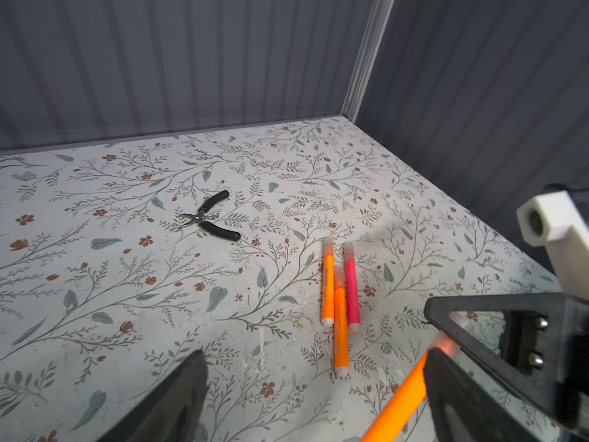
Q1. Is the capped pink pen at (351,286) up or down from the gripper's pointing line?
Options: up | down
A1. down

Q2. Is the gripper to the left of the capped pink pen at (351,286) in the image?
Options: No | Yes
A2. Yes

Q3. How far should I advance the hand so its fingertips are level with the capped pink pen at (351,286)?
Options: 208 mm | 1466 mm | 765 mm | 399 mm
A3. 208 mm

